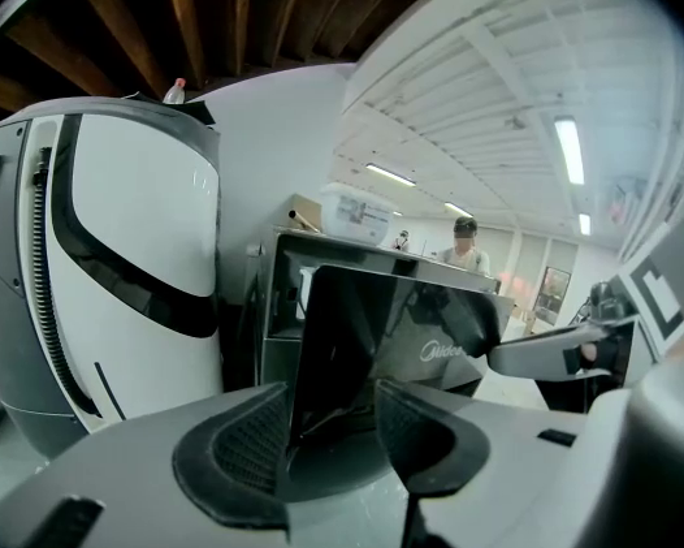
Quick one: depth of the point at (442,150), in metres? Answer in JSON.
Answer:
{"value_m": 2.616}
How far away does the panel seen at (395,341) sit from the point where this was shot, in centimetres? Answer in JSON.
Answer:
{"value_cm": 10.6}
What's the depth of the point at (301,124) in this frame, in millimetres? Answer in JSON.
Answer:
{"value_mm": 1352}
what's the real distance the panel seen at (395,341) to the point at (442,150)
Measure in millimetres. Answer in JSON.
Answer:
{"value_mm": 3524}
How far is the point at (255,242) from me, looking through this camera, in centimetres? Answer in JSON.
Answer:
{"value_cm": 146.5}
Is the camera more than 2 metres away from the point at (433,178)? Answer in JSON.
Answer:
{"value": true}
